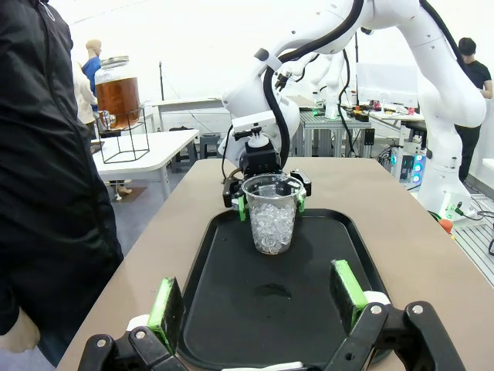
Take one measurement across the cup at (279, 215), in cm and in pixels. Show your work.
Real span ~ 12.4 cm
Edge pixels: (270, 174), (287, 249)
Span in pixels = sqrt((287 - 270)**2 + (249 - 174)**2) = 77 px
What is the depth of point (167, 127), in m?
3.569
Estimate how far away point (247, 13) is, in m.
3.067
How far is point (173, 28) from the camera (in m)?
3.141
